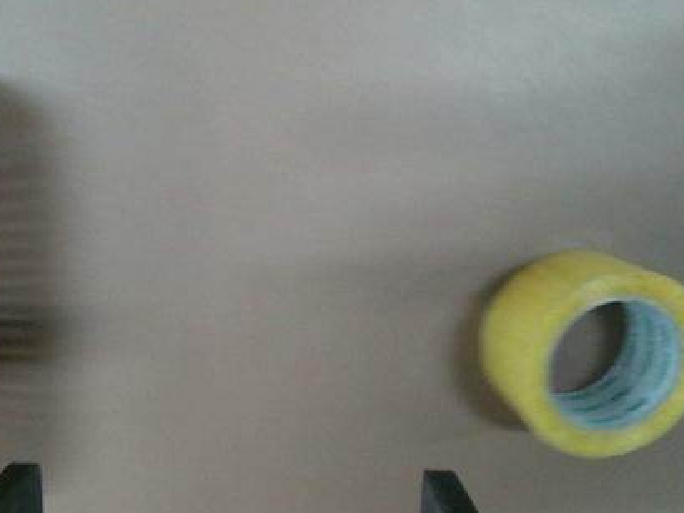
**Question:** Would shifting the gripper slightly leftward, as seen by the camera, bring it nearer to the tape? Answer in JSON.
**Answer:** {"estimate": "no"}

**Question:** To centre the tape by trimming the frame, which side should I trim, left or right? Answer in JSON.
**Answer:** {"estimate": "left"}

